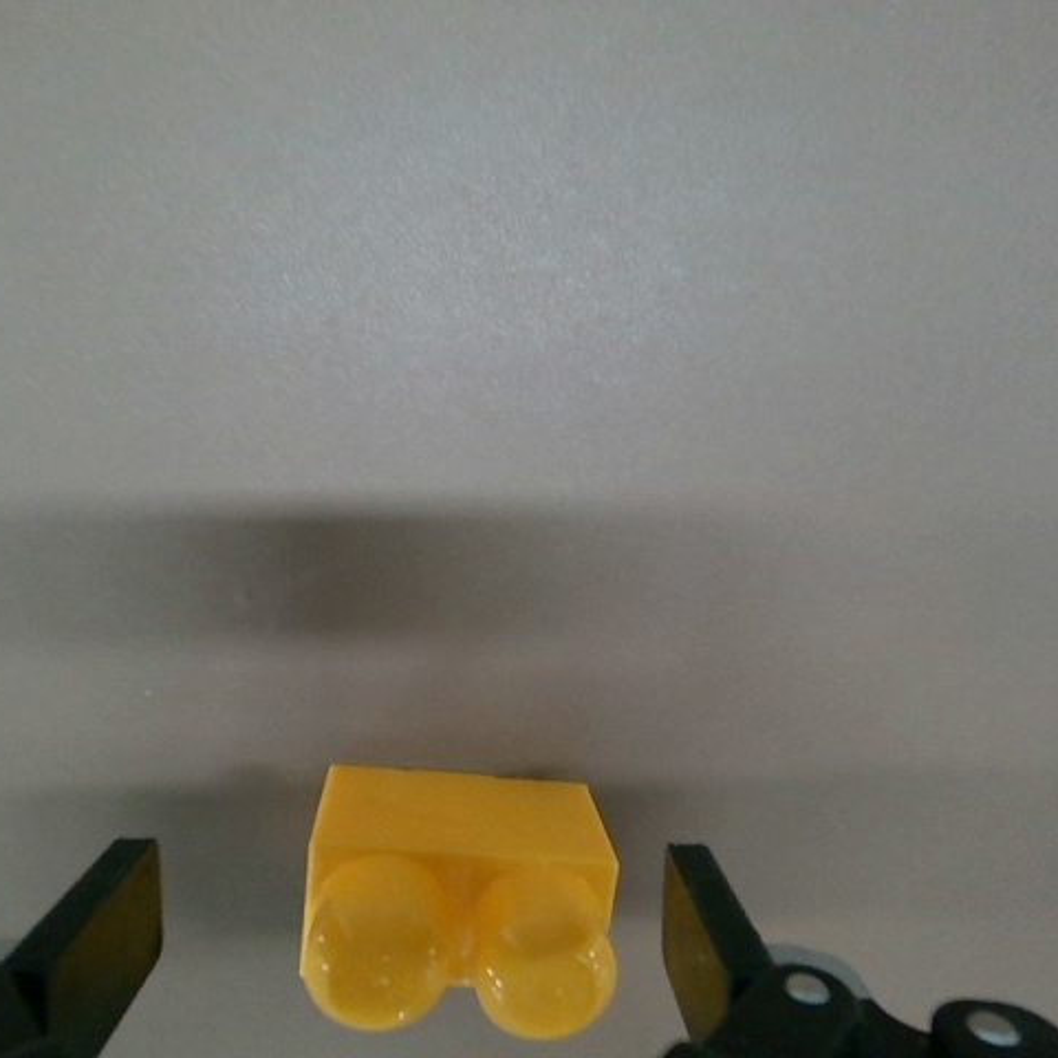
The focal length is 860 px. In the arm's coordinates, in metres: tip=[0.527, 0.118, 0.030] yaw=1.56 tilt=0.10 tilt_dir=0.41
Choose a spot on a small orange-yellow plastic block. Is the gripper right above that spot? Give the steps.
Small orange-yellow plastic block: pixel (446, 876)
Spot straight below the gripper: (416, 852)
Offset right in the picture ≈ 0.006 m
Offset up in the picture ≈ -0.005 m
Picture right, in the arm's axes = (cos(yaw), sin(yaw)) = (cos(1.56), sin(1.56)) = (0.011, 1.000)
Picture up, in the arm's axes = (-sin(yaw), cos(yaw)) = (-1.000, 0.011)
Move = offset right × picture right + offset up × picture up = 0.006 × (0.011, 1.000) + (-0.005) × (-1.000, 0.011) = (0.005, 0.006) m
Target = tip + move = (0.527, 0.118) + (0.005, 0.006) = (0.532, 0.124) m
Distance to move = √(0.005² + 0.006²) = 0.008 m
Lined up (within 0.02 m)? 0.008 < 0.02, so yes
